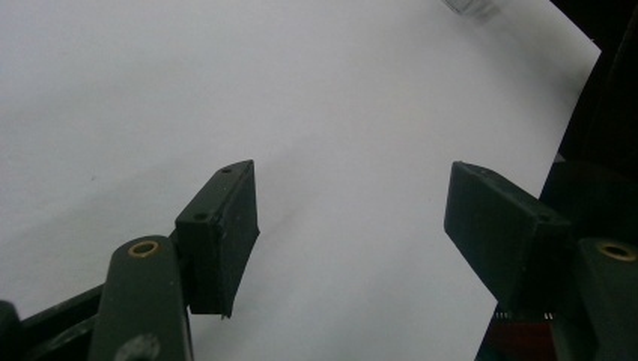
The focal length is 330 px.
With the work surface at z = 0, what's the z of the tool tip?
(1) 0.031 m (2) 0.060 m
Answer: (2)
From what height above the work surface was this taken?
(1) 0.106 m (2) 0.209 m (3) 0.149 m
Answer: (3)
